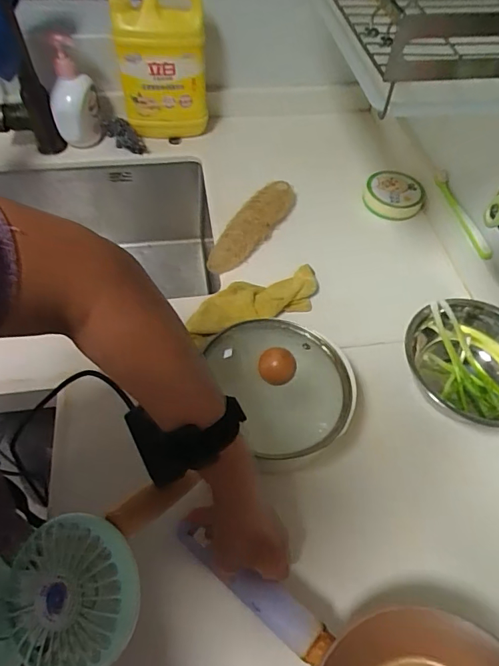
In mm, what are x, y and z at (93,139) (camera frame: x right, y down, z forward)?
(-288, -355, 846)

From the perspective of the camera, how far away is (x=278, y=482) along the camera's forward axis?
1.678ft

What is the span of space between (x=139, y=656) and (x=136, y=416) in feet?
0.780

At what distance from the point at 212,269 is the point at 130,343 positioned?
390 millimetres

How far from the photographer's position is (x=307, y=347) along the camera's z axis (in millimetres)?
521

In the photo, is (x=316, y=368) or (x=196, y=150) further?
(x=196, y=150)

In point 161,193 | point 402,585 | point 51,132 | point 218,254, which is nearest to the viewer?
point 402,585

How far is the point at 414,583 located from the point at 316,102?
2.821 feet

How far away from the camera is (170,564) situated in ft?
1.492

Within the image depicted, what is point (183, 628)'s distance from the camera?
0.442m

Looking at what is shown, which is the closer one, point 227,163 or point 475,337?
point 475,337

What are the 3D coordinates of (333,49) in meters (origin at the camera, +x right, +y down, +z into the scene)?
(0.159, -0.534, 0.866)

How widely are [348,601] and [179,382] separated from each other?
0.312 m

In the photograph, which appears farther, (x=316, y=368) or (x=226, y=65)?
(x=226, y=65)

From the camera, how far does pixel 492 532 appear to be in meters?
0.505

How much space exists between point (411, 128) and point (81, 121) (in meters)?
0.648

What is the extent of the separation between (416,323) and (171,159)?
1.811ft

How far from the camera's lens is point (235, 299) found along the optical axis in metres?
0.639

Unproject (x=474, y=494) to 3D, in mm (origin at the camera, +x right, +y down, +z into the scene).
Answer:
(260, 186, 532)

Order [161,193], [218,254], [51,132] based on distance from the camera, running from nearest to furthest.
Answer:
[218,254] < [51,132] < [161,193]

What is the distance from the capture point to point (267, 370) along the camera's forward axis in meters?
0.463

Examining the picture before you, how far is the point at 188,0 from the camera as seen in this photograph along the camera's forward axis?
2.380 ft

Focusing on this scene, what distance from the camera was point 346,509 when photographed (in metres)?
0.511
